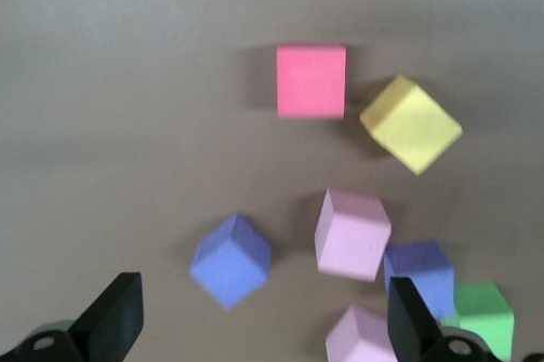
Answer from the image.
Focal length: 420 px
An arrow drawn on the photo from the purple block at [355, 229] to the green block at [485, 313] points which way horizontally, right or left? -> Right.
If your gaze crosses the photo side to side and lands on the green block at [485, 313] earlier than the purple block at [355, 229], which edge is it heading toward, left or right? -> Left.
